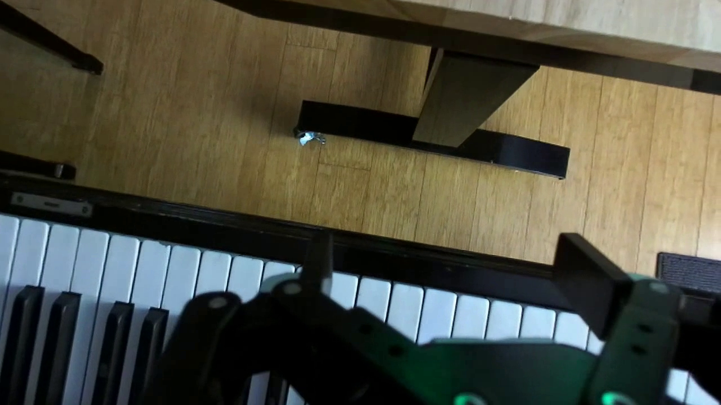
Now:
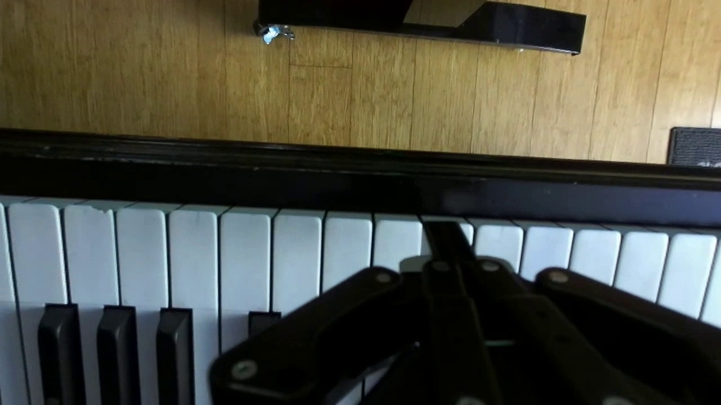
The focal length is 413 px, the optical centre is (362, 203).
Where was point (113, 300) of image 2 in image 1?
[156, 304]
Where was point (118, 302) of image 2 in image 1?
[159, 306]
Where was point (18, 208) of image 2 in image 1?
[117, 238]
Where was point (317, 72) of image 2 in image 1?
[341, 171]
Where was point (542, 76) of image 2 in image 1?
[536, 194]
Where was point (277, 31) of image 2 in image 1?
[312, 136]
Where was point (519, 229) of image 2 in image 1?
[421, 290]
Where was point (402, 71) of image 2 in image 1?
[412, 177]
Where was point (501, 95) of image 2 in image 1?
[498, 207]
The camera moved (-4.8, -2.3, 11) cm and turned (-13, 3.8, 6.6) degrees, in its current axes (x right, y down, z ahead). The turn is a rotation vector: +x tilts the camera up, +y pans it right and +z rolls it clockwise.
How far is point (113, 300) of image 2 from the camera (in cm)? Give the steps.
Match in image 1: (156, 304)
Lens distortion: small
Without the rotation = (156, 304) rotated by (13, -3.8, -6.6) degrees = (137, 235)
Disparity in y = 235 - 300 = -65 px
Pixels from centre = 235 - 203 = 32 px
Depth = (focal length * move down - pixels from centre * move ahead) / disparity = (413 * (-2.3) - 32 * 11) / (-65) = (-949.9 - 352) / (-65) = -1301.9 / (-65) = 20.0 cm
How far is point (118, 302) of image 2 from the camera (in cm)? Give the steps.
Match in image 1: (159, 306)
Lens distortion: small
Without the rotation = (159, 306) rotated by (13, -3.8, -6.6) degrees = (140, 236)
Disparity in y = 236 - 302 = -66 px
Pixels from centre = 236 - 203 = 33 px
Depth = (focal length * move down - pixels from centre * move ahead) / disparity = (413 * (-2.3) - 33 * 11) / (-66) = (-949.9 - 363) / (-66) = -1312.9 / (-66) = 19.9 cm
